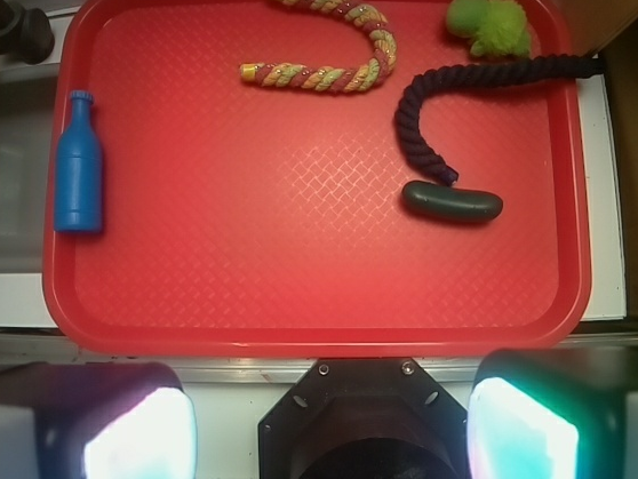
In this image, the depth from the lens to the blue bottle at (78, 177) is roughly 27.8 centimeters.
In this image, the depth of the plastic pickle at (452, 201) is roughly 27.4 centimeters.
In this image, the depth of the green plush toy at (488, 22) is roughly 27.6 centimeters.
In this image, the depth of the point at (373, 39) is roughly 29.9 centimeters.
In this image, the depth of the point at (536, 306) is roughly 28.3 centimeters.
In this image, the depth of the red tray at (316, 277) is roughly 28.9 centimeters.
